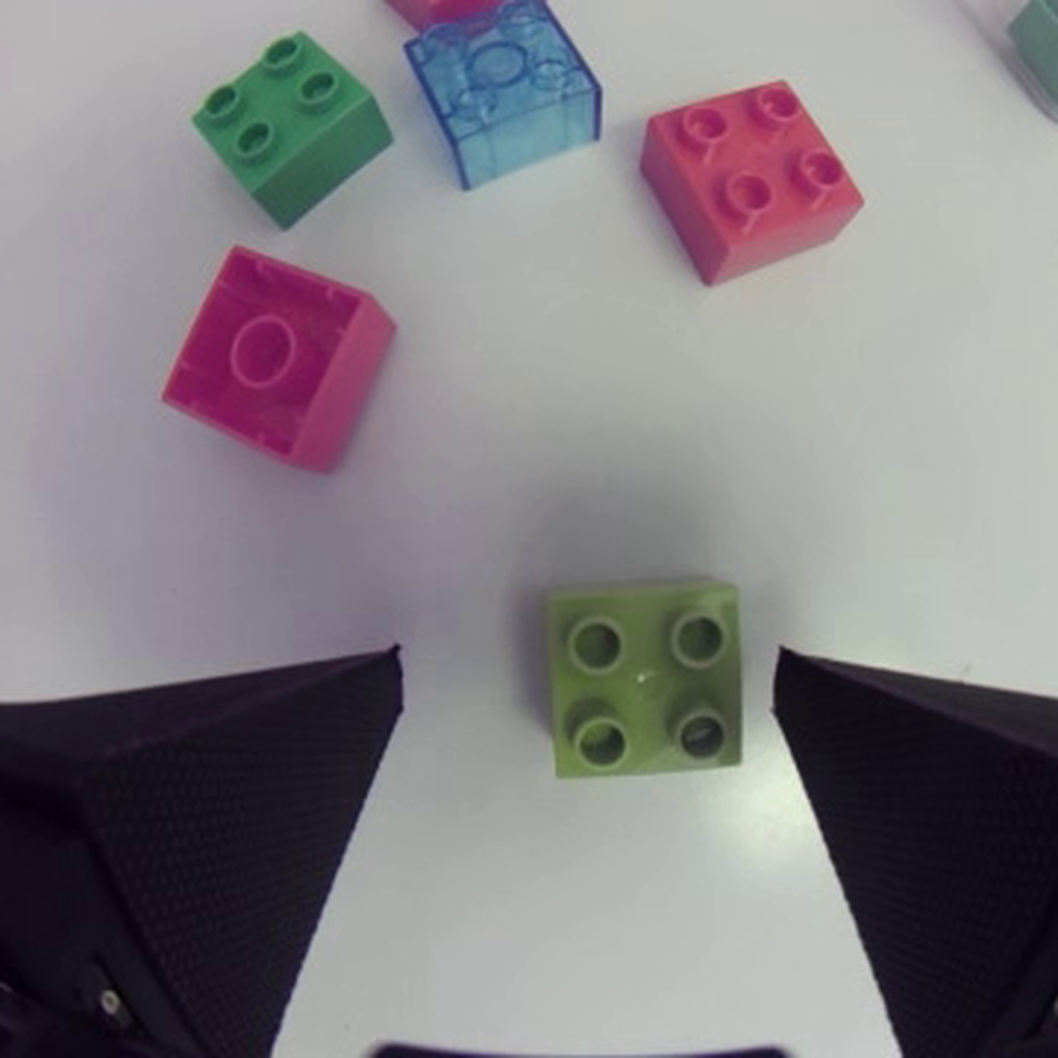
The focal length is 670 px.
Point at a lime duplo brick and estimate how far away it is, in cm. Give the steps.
Position in the image: (645, 674)
Opposite edges: (551, 684), (738, 673)
Apparent span = √((738 − 551)² + (684 − 673)²) = 187 px
True span ≈ 3.1 cm
Distance = focal length × true span / apparent span = 670 × 3.1 / 187 = 11.1 cm
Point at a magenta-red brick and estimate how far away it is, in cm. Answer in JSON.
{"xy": [277, 354], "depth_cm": 10.8}
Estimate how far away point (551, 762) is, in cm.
12.3
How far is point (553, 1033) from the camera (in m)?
0.119
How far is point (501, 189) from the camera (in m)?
0.128
